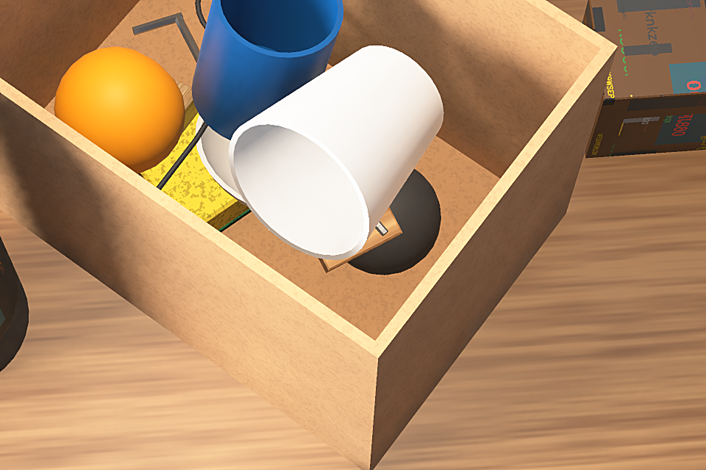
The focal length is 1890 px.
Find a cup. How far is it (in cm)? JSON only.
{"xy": [358, 129], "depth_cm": 90.7}
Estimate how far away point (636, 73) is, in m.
1.074
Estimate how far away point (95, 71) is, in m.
1.026
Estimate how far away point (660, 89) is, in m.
1.070
